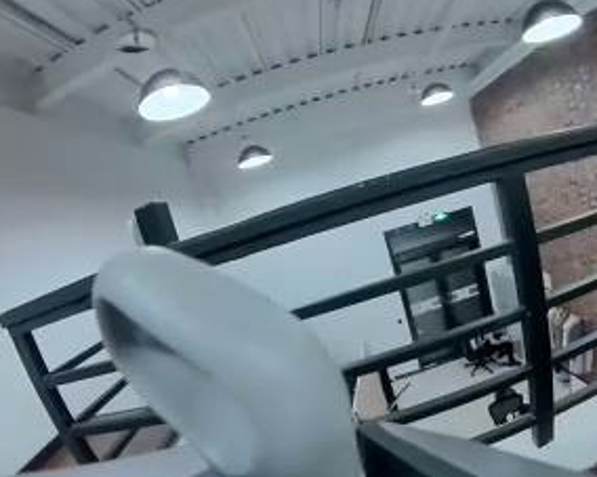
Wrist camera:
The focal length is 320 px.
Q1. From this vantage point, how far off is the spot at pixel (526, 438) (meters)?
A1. The depth is 0.71 meters.

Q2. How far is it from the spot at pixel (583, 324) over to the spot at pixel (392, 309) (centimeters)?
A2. The distance is about 349 centimeters.

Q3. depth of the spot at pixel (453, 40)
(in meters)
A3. The depth is 3.80 meters.

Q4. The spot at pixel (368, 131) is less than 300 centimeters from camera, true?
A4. No.

